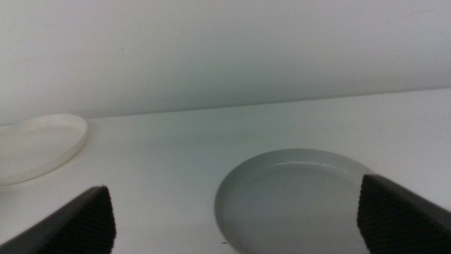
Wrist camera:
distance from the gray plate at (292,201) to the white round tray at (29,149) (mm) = 431
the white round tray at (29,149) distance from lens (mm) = 527
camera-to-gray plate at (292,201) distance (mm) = 362
